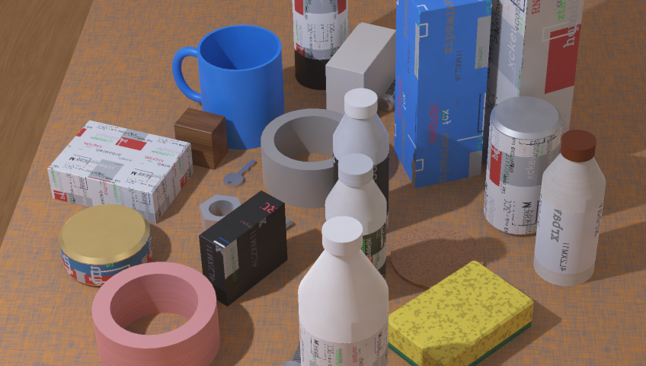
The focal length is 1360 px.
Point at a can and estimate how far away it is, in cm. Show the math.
Position in the image: (104, 242)
Edge pixels: (63, 261), (147, 221)
Apparent span = sqrt((147 - 63)**2 + (261 - 221)**2) = 93 px
True span ~ 8.6 cm
Depth = focal length * true span / apparent span = 1360 * 8.6 / 93 = 125.8 cm
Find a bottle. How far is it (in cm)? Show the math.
Position in the image: (570, 212)
Edge pixels: (539, 204), (602, 211)
Apparent span = sqrt((602 - 539)**2 + (211 - 204)**2) = 63 px
True span ~ 5.5 cm
Depth = focal length * true span / apparent span = 1360 * 5.5 / 63 = 118.7 cm
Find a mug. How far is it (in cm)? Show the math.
Position in the image: (238, 88)
Edge pixels: (225, 27), (231, 148)
Apparent span = sqrt((231 - 225)**2 + (148 - 27)**2) = 121 px
True span ~ 12.7 cm
Depth = focal length * true span / apparent span = 1360 * 12.7 / 121 = 142.7 cm
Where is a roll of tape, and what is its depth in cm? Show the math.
Position in the image: (154, 297)
Edge pixels: (92, 313), (217, 313)
Apparent span = 217 - 92 = 125 px
True span ~ 10.7 cm
Depth = focal length * true span / apparent span = 1360 * 10.7 / 125 = 116.4 cm
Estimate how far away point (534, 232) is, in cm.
130.3
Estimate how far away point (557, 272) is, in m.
1.24
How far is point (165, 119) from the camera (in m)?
1.47
